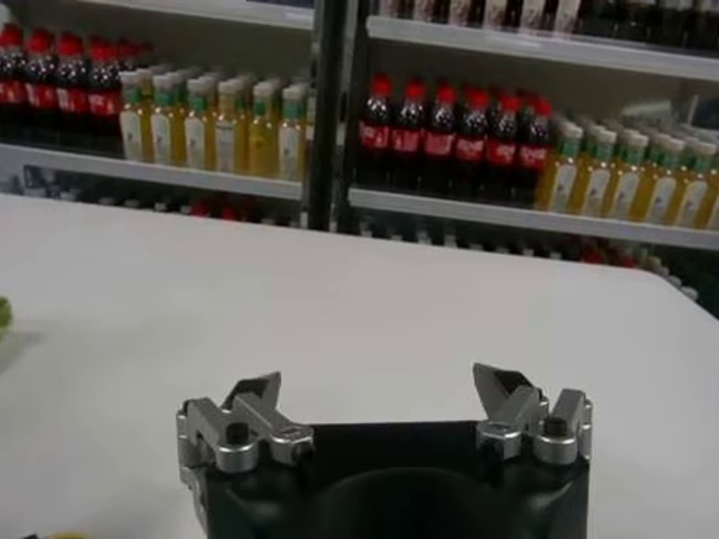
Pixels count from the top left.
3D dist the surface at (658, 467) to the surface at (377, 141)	34.5 in.
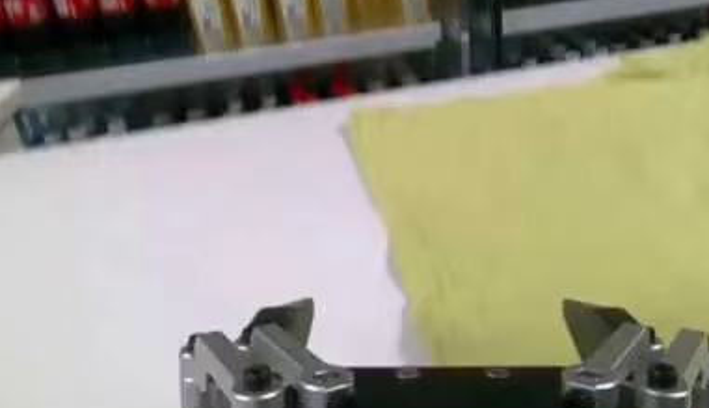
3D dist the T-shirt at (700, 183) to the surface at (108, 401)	15.1 in.
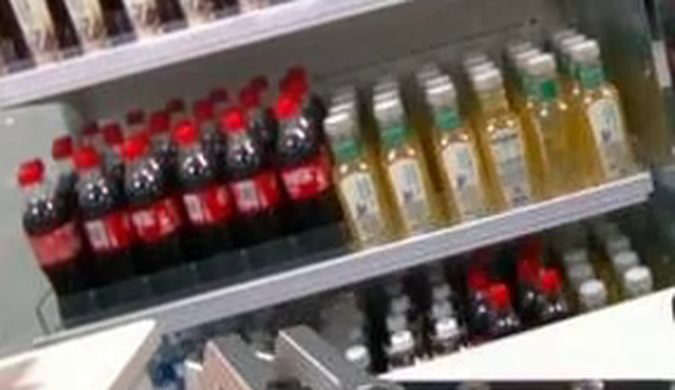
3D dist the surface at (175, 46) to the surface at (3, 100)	9.7 in.
